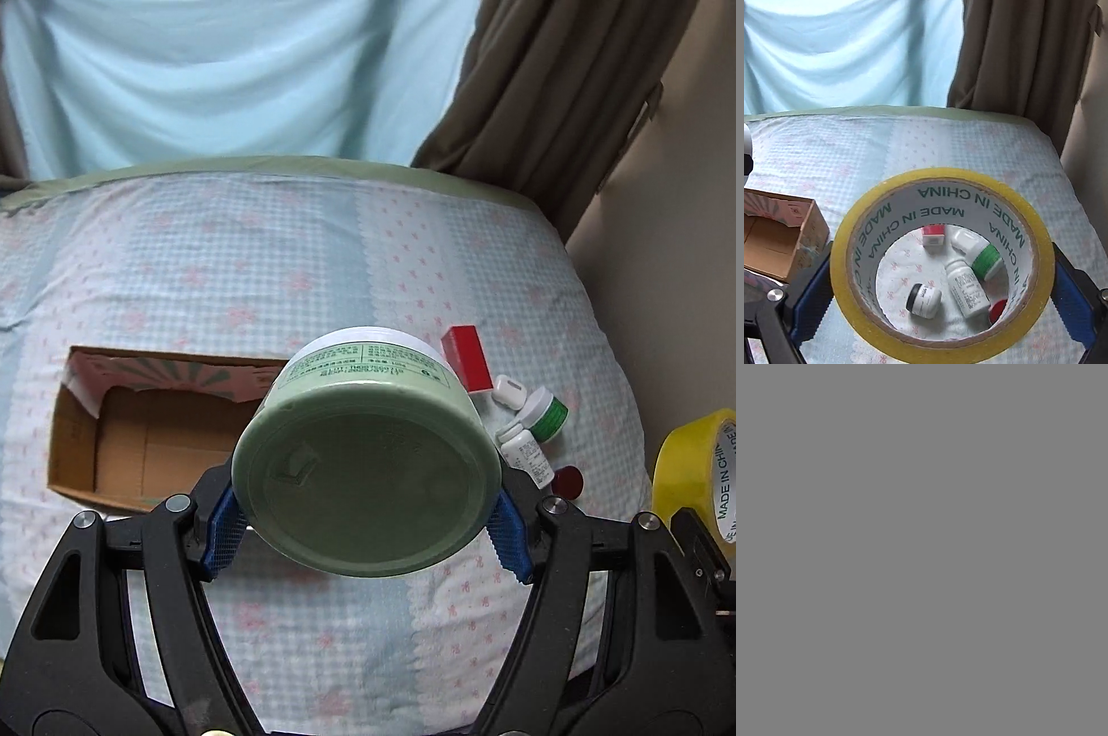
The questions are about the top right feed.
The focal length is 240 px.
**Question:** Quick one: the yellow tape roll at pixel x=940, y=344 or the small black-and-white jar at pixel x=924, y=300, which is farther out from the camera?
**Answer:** The small black-and-white jar, I'd say.

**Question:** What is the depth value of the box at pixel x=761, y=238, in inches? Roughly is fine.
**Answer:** 18 in, roughly.

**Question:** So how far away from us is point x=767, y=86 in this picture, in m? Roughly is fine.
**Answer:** Somewhere near 0.99 m.

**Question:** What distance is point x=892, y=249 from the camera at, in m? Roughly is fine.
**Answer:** About 0.46 m.

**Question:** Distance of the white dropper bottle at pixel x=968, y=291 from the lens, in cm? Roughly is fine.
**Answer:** Looks like 35 cm.

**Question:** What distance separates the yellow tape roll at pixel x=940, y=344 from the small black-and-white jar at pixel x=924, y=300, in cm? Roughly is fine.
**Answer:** Around 31 cm.

